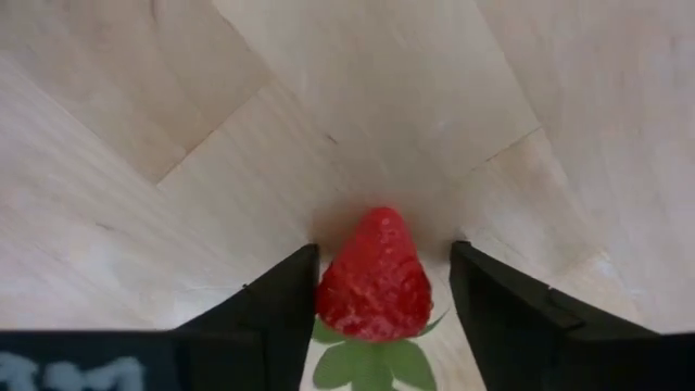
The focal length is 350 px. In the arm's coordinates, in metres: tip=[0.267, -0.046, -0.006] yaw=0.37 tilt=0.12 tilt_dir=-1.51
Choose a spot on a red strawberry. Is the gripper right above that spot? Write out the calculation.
Red strawberry: at (375, 289)
Going straight down, the gripper lands at: (382, 257)
Error right in the image ≈ -0.002 m
Error up in the image ≈ 0.003 m
Image right, in the arm's axes = (cos(yaw), sin(yaw)) = (cos(0.37), sin(0.37)) = (0.932, 0.362)
Image up, in the arm's axes = (-sin(yaw), cos(yaw)) = (-0.362, 0.932)
Move = error right * image right + error up * image up = -0.002 * (0.932, 0.362) + 0.003 * (-0.362, 0.932) = (-0.003, 0.002) m
New position = tip + move = (0.267, -0.046) + (-0.003, 0.002) = (0.264, -0.044) m
Distance to move = sqrt((-0.003)^2 + 0.002^2) = 0.004 m
Lined up (within 0.02 m)? 0.004 < 0.02, so yes
